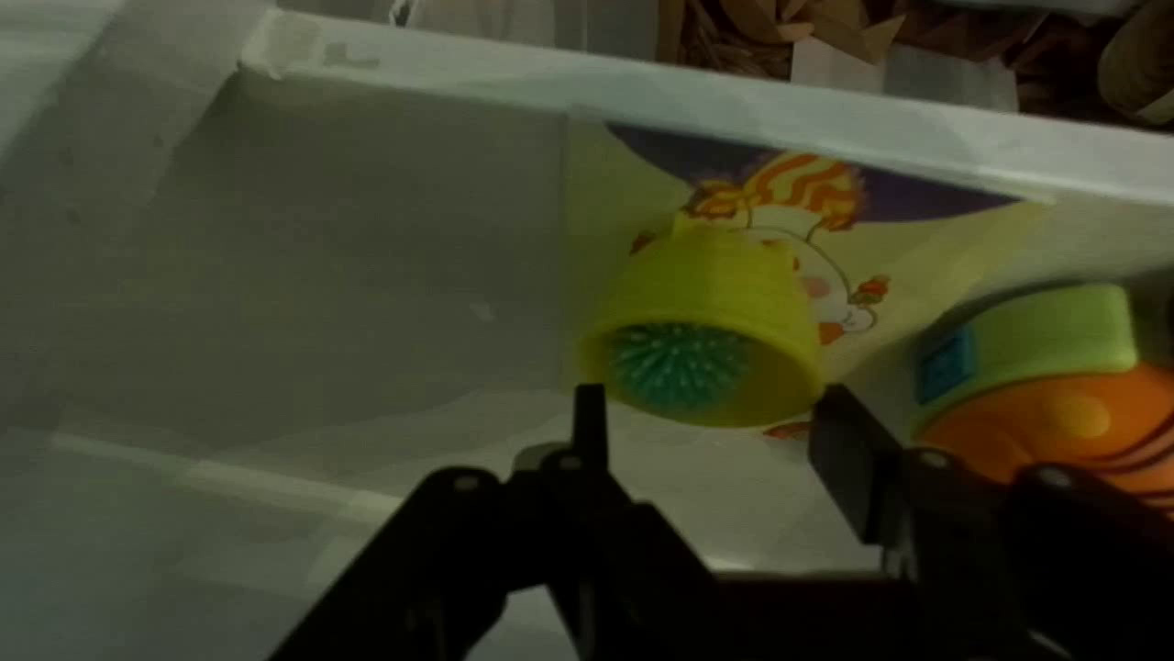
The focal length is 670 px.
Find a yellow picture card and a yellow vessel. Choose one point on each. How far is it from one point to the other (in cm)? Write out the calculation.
Yellow picture card: at (918, 238), depth ~ 15.3 cm
Yellow vessel: at (710, 285), depth ~ 14.9 cm
Offset in the image plane ~ 4.9 cm
Depth offset = 15.3 - 14.9 = 0.4 cm
Total distance = sqrt(offset in the image plane**2 + depth offset**2) = sqrt(4.9**2 + 0.4**2) = 4.9 cm
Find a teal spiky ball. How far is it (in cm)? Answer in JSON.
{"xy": [681, 367], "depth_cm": 16.7}
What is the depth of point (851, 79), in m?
0.383
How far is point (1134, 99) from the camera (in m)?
0.336
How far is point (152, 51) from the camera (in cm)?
12.2
